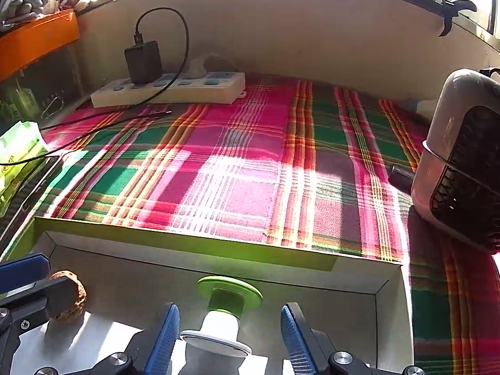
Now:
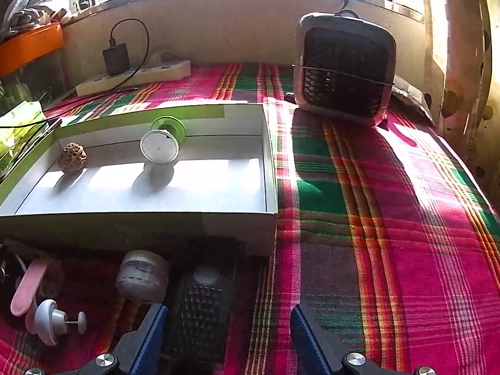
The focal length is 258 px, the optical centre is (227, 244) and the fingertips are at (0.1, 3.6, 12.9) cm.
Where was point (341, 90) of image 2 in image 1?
[481, 211]
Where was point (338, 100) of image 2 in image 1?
[470, 222]
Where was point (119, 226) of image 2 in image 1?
out of view
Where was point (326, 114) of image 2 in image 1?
[446, 231]
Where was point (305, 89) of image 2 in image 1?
[437, 194]
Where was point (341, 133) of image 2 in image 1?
[463, 278]
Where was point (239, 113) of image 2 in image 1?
[355, 268]
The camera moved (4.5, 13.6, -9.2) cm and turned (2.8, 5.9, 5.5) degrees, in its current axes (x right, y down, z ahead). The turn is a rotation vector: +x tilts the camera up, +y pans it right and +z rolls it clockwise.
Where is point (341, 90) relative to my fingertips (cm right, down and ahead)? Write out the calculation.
Same point in image 1: (481, 211)
Lens distortion: too large to triangulate
Depth ≈ 22.9 cm
Right of the camera ≈ 12.8 cm
Down from the camera ≈ -17.1 cm
Offset = (right, down, depth) - fingertips = (12.8, -17.1, 22.9) - (0.1, 3.6, 12.9) = (12.7, -20.7, 10.0) cm
Would the fingertips close on that exact spot? no
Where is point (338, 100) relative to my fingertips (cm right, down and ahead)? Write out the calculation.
Same point in image 1: (470, 222)
Lens distortion: too large to triangulate
Depth ≈ 24.0 cm
Right of the camera ≈ 12.7 cm
Down from the camera ≈ -16.3 cm
Offset = (right, down, depth) - fingertips = (12.7, -16.3, 24.0) - (0.1, 3.6, 12.9) = (12.6, -19.9, 11.1) cm
Would the fingertips close on that exact spot? no
